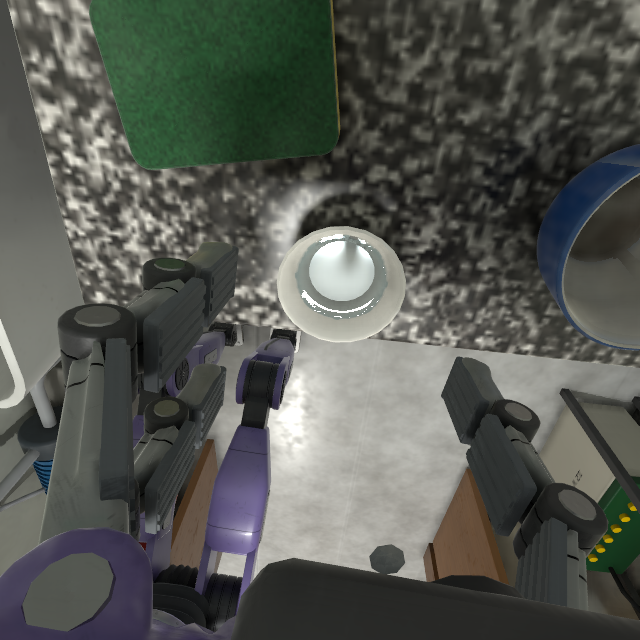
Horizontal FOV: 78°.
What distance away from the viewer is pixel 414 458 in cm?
154.5

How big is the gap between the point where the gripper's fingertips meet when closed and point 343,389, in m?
1.264

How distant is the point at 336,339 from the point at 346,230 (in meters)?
0.064

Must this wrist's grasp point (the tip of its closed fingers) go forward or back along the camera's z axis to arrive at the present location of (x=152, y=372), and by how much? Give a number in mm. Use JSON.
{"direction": "back", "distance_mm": 58}

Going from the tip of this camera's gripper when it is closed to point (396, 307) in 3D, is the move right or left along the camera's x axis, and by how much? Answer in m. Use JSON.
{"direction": "right", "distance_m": 0.033}

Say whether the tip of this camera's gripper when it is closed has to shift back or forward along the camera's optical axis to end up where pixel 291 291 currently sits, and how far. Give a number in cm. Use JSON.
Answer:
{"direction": "forward", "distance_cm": 6.8}

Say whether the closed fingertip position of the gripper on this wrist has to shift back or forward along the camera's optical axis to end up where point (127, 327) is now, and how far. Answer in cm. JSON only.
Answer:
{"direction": "back", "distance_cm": 6.9}

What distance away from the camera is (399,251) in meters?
0.228

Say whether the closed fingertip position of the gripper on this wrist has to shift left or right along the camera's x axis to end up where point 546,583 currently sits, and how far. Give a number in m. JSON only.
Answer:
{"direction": "right", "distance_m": 0.039}

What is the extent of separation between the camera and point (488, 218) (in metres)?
0.215

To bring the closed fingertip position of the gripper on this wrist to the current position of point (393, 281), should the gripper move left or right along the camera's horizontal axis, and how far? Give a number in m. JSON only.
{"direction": "right", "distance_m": 0.032}

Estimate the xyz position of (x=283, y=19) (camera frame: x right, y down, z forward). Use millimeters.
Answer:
(-14, -114, 151)

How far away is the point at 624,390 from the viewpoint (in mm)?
1310

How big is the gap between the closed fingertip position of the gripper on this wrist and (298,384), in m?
1.265

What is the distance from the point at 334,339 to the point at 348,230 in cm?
6.4

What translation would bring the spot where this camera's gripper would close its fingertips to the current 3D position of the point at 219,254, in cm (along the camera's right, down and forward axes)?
(-4.1, -4.3, -1.8)

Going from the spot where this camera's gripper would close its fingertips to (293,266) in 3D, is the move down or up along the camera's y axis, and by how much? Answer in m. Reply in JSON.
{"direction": "up", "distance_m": 0.049}

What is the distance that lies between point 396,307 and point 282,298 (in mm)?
61

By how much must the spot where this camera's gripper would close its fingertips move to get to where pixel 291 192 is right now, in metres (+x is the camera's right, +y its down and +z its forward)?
(-0.023, -0.090, 0.063)

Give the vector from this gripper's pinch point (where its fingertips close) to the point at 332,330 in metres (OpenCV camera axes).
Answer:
(0.000, -0.014, 0.076)
